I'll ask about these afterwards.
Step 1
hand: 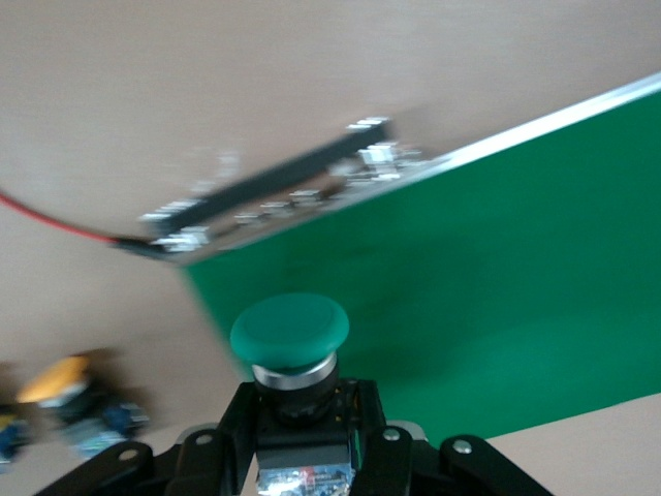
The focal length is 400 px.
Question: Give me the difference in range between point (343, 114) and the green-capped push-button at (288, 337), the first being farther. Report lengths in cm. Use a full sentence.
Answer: The camera's distance to point (343, 114) is greater than its distance to the green-capped push-button at (288, 337) by 10.3 centimeters.

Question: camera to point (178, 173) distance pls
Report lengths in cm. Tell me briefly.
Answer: In camera coordinates, point (178, 173) has a depth of 24.3 centimeters.

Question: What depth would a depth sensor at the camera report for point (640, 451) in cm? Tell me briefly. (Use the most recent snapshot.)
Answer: Point (640, 451) has a depth from the camera of 30.4 centimeters.

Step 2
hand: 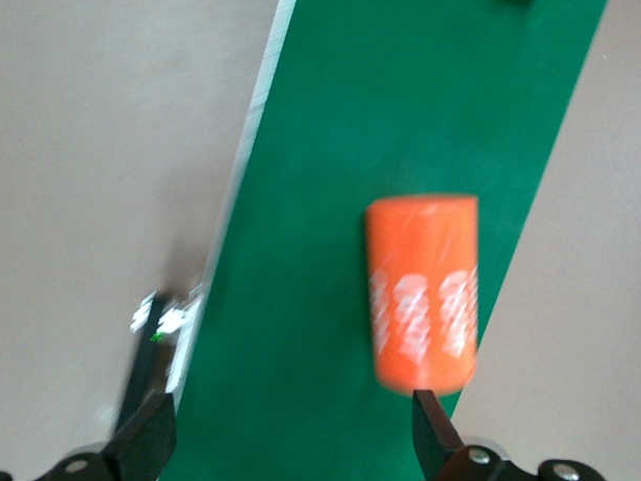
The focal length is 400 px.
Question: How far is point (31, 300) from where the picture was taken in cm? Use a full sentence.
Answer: From where the picture was taken, point (31, 300) is about 22.7 centimeters away.

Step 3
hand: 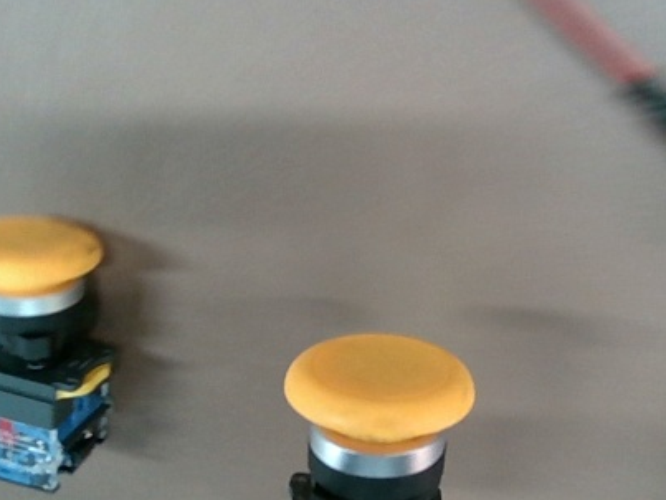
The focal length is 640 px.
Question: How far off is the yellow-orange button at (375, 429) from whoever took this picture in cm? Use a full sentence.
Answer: The distance between the lens and the yellow-orange button at (375, 429) is 11.6 centimeters.

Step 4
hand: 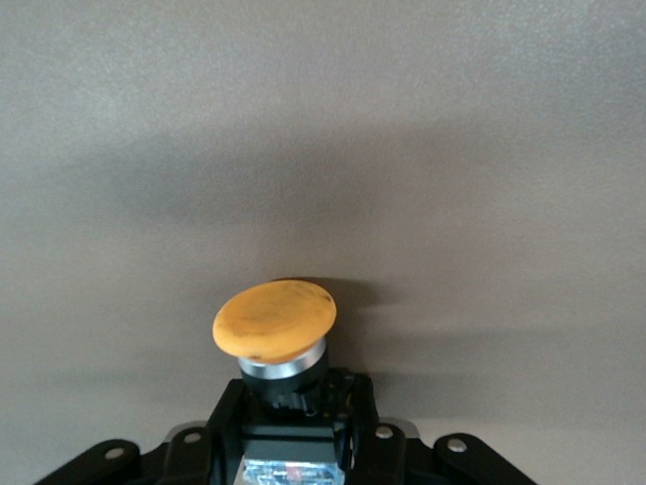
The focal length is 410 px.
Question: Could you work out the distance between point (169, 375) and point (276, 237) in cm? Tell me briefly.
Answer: The Euclidean distance from point (169, 375) to point (276, 237) measures 8.2 centimeters.

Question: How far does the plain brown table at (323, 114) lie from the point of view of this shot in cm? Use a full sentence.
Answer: The distance between the lens and the plain brown table at (323, 114) is 12.2 centimeters.

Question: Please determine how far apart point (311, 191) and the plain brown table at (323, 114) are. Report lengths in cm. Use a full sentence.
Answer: From point (311, 191) to the plain brown table at (323, 114) it is 2.4 centimeters.

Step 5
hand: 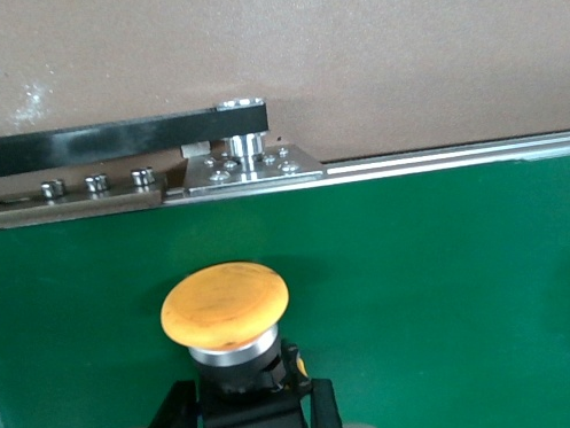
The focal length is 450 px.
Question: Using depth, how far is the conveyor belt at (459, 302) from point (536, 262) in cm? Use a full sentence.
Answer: The distance from the conveyor belt at (459, 302) to point (536, 262) is 3.5 centimeters.

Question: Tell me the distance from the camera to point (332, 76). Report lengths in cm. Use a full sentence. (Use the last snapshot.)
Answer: From where the picture was taken, point (332, 76) is about 21.0 centimeters away.

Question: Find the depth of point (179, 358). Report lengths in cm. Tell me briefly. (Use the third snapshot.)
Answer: Measured from the camera, point (179, 358) is 21.3 centimeters away.

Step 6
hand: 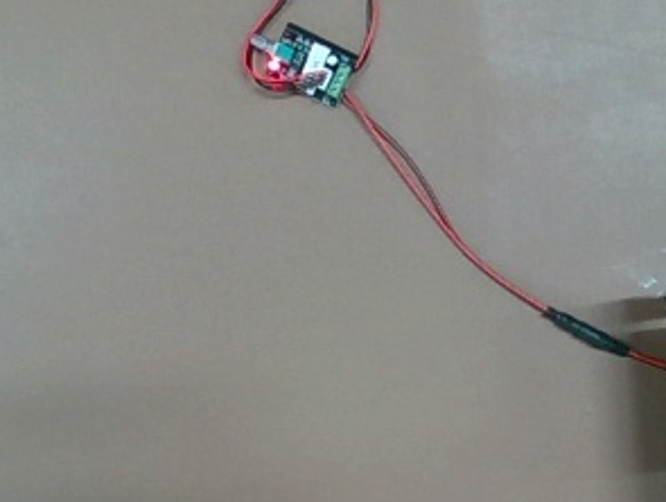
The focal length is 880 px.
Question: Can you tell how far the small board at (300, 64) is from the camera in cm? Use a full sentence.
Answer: The image puts the small board at (300, 64) at a depth of 55.7 centimeters.

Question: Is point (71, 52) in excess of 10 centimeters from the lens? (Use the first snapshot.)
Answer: Yes

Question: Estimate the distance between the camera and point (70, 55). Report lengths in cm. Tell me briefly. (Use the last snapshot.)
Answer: Point (70, 55) sits 57.4 centimeters from the camera.

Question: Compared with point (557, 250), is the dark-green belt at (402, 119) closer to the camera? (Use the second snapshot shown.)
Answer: Yes

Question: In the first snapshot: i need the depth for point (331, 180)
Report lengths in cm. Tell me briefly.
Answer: Point (331, 180) appears at a camera distance of 19.4 centimeters.

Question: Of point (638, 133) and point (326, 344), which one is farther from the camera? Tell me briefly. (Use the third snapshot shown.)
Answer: For point (326, 344) versus point (638, 133), the deeper object is point (638, 133).

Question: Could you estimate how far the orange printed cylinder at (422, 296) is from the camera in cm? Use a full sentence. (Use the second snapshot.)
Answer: The orange printed cylinder at (422, 296) lies at roughly 17.2 centimeters from the camera.

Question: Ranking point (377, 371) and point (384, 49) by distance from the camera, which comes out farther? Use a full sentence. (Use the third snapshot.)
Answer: Of point (377, 371) and point (384, 49), the camera is farther from point (384, 49).

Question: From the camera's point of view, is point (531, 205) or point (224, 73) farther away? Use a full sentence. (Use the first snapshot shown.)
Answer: Between point (224, 73) and point (531, 205), the greater distance from the camera belongs to point (224, 73).

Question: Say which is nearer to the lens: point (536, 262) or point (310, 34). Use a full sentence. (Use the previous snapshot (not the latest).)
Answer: From the camera's viewpoint, the closer of point (536, 262) and point (310, 34) is point (536, 262).

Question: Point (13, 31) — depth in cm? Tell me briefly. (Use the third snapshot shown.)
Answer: Point (13, 31) has a depth from the camera of 19.3 centimeters.

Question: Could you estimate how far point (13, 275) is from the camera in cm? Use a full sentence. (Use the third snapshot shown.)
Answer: Relative to the camera, point (13, 275) sits at a depth of 18.3 centimeters.

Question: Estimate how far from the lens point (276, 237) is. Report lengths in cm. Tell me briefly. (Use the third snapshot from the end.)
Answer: Point (276, 237) lies at roughly 13.9 centimeters from the camera.

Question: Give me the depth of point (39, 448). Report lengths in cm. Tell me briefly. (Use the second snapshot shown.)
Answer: The camera sees point (39, 448) at a depth of 24.2 centimeters.

